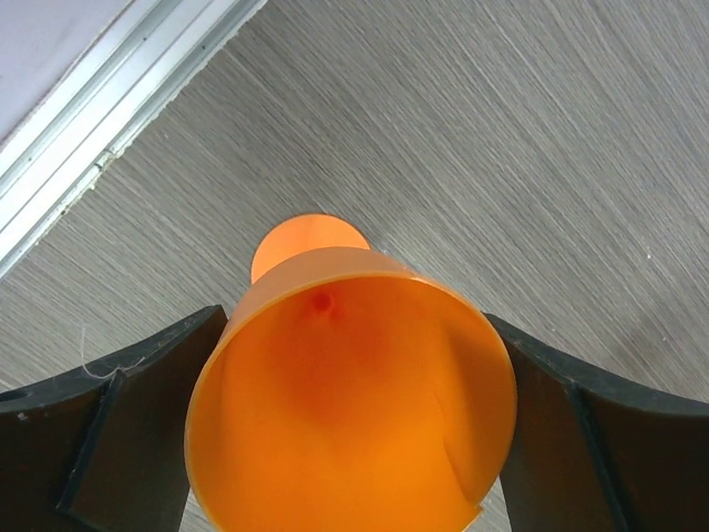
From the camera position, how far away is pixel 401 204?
0.859 ft

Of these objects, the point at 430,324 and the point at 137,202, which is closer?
the point at 430,324

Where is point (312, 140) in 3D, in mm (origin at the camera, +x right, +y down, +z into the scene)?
(-24, -72, 246)

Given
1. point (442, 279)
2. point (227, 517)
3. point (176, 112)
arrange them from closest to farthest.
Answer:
point (227, 517)
point (176, 112)
point (442, 279)

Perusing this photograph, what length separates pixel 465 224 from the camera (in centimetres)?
27.1

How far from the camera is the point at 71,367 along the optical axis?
0.830 ft

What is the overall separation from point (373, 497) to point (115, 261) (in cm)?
19.6

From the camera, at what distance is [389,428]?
0.14 meters

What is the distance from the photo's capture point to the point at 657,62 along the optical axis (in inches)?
10.50

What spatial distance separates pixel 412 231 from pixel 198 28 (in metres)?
0.17

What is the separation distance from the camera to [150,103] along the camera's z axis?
23.5 cm

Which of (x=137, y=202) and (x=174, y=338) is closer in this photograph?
(x=174, y=338)

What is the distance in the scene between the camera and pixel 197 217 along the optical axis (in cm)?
24.5

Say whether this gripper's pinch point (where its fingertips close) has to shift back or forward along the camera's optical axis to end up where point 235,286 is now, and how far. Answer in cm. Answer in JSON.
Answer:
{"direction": "forward", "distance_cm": 10.8}

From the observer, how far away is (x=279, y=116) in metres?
0.24

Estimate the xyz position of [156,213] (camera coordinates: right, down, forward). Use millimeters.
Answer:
(-111, -30, 242)

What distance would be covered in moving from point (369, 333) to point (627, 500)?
105 millimetres

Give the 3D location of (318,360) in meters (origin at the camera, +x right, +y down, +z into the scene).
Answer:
(-0.013, 0.034, 0.160)

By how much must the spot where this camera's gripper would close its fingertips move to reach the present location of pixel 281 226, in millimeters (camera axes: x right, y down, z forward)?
(-40, -41, 103)

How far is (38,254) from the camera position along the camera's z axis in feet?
0.78

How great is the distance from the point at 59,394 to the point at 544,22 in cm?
29.1

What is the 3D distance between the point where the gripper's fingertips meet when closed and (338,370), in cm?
2.3

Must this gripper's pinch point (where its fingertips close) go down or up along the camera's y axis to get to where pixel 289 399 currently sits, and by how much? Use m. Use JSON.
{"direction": "down", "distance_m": 0.027}

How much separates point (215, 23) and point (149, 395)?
21.4 cm

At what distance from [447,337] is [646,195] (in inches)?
9.07

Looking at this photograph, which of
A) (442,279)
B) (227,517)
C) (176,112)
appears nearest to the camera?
(227,517)

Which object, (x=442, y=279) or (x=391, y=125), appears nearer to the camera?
(x=391, y=125)
